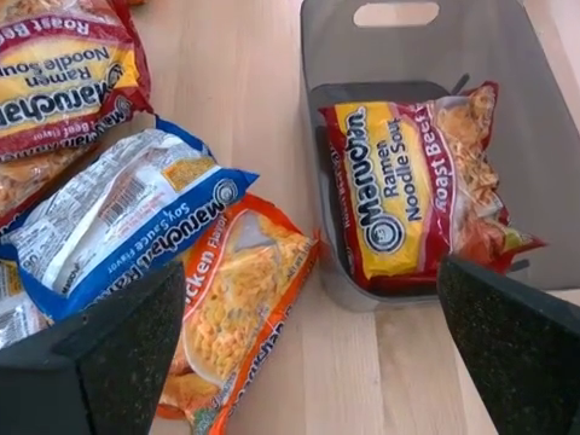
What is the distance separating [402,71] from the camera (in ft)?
1.022

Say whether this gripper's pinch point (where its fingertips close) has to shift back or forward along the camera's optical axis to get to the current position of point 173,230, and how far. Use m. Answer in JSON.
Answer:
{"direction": "forward", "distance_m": 0.087}

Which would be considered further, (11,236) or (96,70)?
(96,70)

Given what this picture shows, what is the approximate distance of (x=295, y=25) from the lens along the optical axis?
1.124 ft

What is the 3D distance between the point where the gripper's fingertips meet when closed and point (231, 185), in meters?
0.113

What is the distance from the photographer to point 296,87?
0.317 meters

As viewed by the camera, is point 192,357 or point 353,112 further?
point 353,112

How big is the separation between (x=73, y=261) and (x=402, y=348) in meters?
0.195

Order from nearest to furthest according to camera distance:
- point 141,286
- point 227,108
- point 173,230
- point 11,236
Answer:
point 141,286, point 173,230, point 11,236, point 227,108

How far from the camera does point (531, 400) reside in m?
0.075

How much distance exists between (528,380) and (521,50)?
0.235 meters

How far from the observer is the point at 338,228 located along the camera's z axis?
0.921 ft

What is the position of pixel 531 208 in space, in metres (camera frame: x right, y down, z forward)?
(0.138, -0.005, 0.230)

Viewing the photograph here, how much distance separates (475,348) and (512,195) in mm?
187

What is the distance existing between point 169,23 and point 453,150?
0.259 meters

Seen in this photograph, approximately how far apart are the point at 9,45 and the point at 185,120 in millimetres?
118

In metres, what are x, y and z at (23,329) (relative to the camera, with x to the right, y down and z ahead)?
(-0.140, 0.059, 0.199)

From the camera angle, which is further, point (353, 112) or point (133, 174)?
point (353, 112)

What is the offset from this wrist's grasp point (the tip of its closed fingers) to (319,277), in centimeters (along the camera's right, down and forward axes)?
(1.3, 2.0, 14.5)

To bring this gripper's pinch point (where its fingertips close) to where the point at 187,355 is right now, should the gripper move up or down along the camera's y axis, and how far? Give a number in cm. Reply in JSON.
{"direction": "down", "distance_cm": 5.3}

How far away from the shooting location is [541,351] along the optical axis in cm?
7.2

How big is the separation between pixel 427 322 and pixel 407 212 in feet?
0.255

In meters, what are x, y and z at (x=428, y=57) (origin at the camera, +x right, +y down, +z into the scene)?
(0.103, -0.120, 0.297)

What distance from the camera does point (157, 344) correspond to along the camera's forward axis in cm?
8.7

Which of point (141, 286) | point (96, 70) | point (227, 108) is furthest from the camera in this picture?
point (227, 108)

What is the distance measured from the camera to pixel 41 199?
245 millimetres

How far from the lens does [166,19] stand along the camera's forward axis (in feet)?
1.105
